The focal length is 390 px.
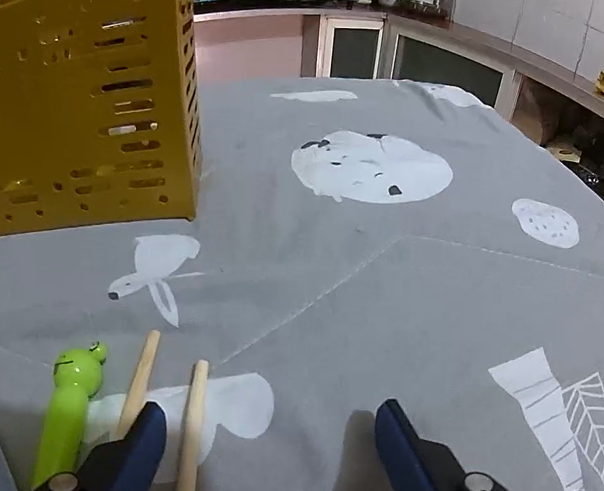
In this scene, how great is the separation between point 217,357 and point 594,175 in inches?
52.75

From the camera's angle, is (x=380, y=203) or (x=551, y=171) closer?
(x=380, y=203)

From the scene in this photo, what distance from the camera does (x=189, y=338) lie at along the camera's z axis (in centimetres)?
14.2

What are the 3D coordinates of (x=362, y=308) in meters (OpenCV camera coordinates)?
(0.025, 0.026, 0.161)

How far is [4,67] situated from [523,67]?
1295 mm

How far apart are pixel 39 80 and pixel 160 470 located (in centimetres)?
17.1

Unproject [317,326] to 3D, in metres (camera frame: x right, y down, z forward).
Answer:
(0.006, 0.032, 0.152)

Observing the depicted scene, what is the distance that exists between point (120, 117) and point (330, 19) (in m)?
1.275

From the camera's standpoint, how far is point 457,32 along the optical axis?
1.200 meters

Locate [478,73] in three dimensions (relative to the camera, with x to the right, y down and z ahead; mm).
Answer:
(594, -594, 1142)

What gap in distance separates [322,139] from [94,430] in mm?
233

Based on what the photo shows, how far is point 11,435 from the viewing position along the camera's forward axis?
99 millimetres

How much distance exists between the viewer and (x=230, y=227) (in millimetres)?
194

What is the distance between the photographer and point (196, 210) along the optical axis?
0.205 meters

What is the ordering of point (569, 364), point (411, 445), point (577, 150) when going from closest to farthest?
point (411, 445) → point (569, 364) → point (577, 150)

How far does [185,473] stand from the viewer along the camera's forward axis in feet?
0.332

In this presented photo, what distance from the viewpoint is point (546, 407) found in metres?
0.128

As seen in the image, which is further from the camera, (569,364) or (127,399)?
(569,364)

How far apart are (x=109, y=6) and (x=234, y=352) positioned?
0.501ft

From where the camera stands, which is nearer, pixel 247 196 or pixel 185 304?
pixel 185 304

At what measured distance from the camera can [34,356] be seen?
12.6 centimetres

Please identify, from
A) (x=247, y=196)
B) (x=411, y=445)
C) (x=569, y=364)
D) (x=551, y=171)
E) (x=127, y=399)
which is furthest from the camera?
(x=551, y=171)

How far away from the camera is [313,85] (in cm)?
37.5
